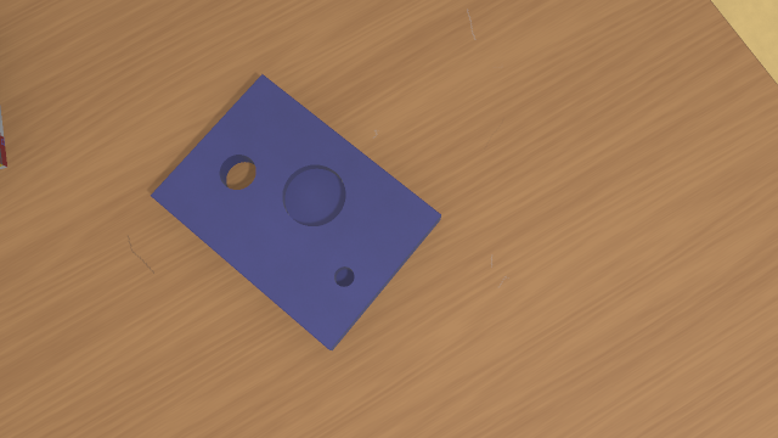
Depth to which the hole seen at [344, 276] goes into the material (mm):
9 millimeters
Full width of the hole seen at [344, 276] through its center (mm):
10 millimeters
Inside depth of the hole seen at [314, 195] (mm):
7 millimeters
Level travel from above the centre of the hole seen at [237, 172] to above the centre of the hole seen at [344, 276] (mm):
79 millimeters
